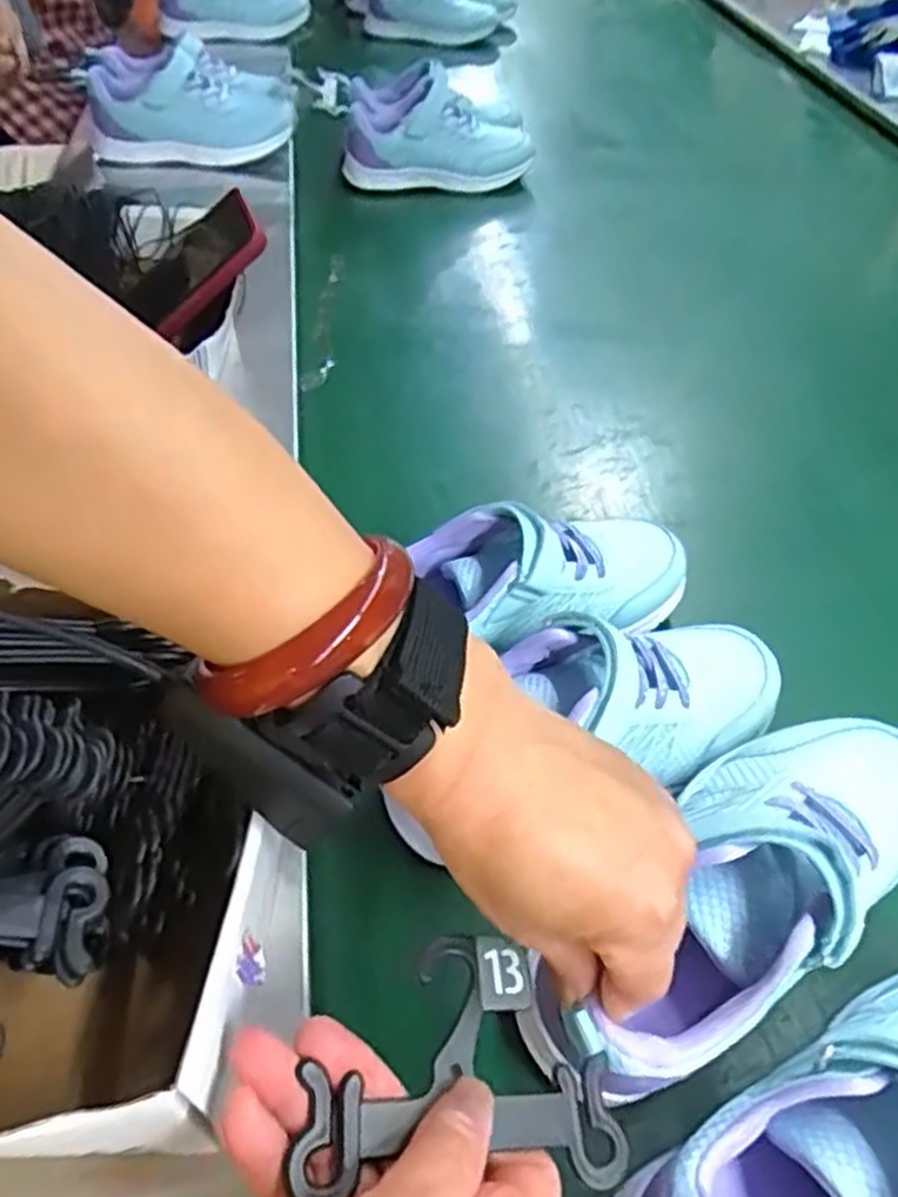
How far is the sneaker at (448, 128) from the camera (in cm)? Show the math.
Opposite edges: (343, 151), (535, 151)
True span across the view ≈ 20.8 cm
Span in pixels = 535 - 343 = 192 px
Focal length ≈ 820 px
Depth = focal length × true span / span in pixels = 820 × 20.8 / 192 = 88.8 cm
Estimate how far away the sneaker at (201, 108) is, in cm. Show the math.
Opposite edges: (86, 95), (294, 104)
True span across the view ≈ 21.1 cm
Span in pixels = √((294 - 86)² + (104 - 95)²) = 208 px
Depth = focal length × true span / span in pixels = 820 × 21.1 / 208 = 83.2 cm
